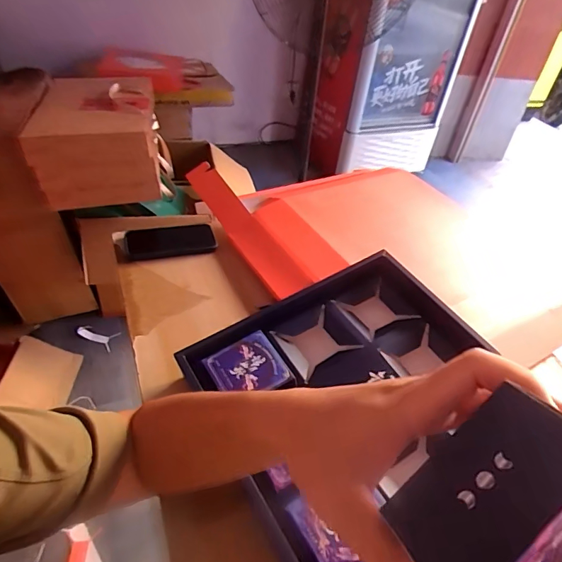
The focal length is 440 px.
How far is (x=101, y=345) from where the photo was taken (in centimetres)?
152.1

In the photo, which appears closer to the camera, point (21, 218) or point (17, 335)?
point (21, 218)

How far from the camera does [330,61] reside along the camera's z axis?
6.712 ft

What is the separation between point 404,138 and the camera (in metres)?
2.334

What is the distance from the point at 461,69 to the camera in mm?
2383

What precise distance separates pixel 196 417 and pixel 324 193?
589 mm

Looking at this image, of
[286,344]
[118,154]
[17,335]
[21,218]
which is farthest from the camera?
[17,335]

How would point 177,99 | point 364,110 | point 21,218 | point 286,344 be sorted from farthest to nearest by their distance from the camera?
point 364,110
point 177,99
point 21,218
point 286,344

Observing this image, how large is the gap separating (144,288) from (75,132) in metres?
0.593

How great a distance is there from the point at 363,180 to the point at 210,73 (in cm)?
145.1

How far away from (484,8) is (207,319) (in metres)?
2.334

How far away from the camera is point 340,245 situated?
858mm

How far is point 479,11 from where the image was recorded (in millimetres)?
2147

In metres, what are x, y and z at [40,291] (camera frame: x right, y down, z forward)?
(-0.782, 0.033, 1.437)

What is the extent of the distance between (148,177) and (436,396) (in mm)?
1111

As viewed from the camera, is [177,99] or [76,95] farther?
[177,99]

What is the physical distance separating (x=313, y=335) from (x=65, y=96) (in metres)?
1.105

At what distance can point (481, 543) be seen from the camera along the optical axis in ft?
0.550

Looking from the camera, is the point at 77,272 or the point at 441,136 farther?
the point at 441,136

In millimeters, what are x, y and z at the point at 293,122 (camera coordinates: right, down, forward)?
(72, -927, 2575)

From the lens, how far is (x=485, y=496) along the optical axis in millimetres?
177

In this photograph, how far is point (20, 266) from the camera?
1.363 metres

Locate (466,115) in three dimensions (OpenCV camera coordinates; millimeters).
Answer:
(1094, -973, 2599)
